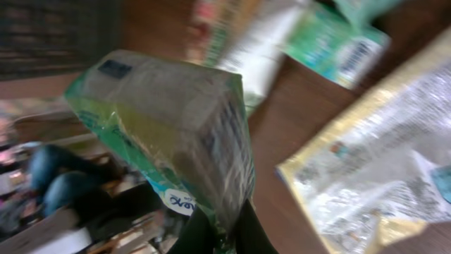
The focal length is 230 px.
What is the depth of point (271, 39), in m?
0.23
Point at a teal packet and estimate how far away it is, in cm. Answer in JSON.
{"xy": [339, 50], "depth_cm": 20.3}
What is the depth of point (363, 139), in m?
0.20
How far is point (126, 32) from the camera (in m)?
0.48
